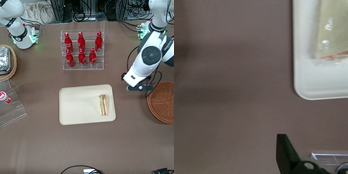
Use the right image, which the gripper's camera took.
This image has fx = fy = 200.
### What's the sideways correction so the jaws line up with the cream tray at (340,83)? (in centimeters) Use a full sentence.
The arm's lateral step to align the jaws with the cream tray at (340,83) is 20.8 centimeters right.

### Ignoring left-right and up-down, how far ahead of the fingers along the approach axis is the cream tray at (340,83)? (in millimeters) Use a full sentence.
Along the tool axis, the cream tray at (340,83) sits beyond the tool tip by 199 millimeters.

